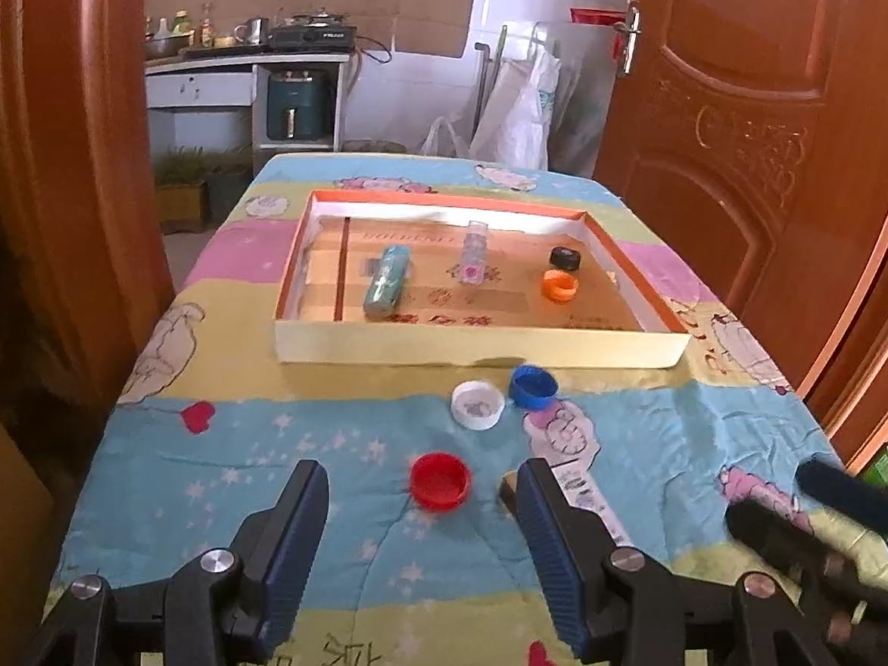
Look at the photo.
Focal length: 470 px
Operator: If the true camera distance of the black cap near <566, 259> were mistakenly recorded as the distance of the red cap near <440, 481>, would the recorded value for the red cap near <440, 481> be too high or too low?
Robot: Too high.
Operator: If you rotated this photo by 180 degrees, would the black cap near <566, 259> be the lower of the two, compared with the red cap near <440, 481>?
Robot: Yes.
